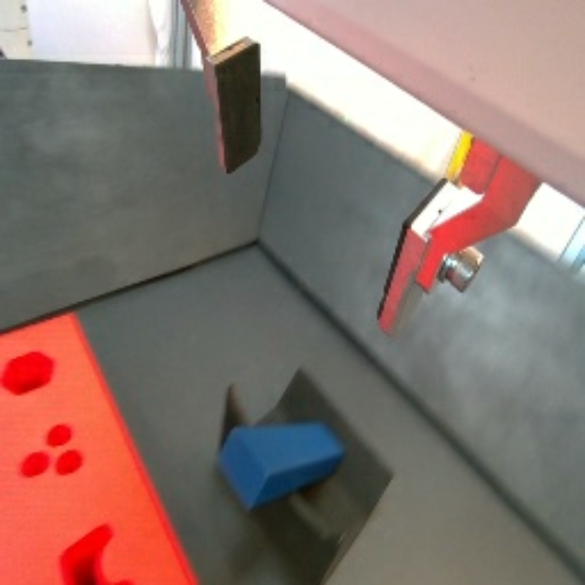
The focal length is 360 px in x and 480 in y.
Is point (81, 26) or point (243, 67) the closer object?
point (243, 67)

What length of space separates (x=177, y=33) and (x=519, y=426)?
94.8 centimetres

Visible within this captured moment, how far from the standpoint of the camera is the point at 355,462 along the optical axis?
13.12 inches

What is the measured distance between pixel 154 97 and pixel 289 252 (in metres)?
0.24

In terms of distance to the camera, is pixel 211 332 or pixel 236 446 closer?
pixel 236 446

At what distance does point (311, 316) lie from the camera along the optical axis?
49.8 cm

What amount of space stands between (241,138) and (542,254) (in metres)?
0.44

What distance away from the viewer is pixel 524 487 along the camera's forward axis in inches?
14.69

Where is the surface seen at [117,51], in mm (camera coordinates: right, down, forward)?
(-428, -466, 903)

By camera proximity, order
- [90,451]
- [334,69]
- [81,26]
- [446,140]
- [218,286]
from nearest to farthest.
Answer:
[90,451]
[218,286]
[446,140]
[334,69]
[81,26]

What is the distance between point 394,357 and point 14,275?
43.0 centimetres

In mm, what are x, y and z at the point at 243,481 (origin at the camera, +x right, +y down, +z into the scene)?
(-25, 84, 214)

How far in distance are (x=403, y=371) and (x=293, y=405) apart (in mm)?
157

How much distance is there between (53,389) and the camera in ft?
0.91

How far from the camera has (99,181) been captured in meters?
0.42

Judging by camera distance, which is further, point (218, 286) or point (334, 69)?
point (334, 69)

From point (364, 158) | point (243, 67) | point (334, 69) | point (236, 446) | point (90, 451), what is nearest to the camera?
point (243, 67)

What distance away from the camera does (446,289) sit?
0.45 meters

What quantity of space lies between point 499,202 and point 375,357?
38.8cm

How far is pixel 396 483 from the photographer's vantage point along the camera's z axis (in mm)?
359

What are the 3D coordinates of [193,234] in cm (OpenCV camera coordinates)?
(-12.9, -6.3, 49.8)

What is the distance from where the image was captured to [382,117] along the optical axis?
0.64 m

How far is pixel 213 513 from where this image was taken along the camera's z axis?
0.30 m
